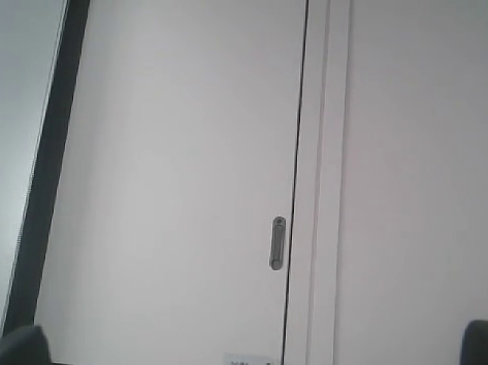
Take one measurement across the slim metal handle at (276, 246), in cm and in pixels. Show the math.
Physical size ≈ 14.1 cm
Edges: (275, 269), (279, 217)
Apparent size = √((279 − 275)² + (269 − 217)²) = 52 px
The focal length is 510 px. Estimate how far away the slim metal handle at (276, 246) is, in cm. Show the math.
Distance = focal length × physical size ÷ apparent size = 510 × 14.1 ÷ 52 = 138.3 cm
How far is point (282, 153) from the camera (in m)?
1.411
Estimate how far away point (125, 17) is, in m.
1.645
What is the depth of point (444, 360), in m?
1.175
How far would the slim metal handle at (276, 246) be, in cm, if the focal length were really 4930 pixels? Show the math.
Distance = focal length × physical size ÷ apparent size = 4930 × 14.1 ÷ 52 = 1336.8 cm
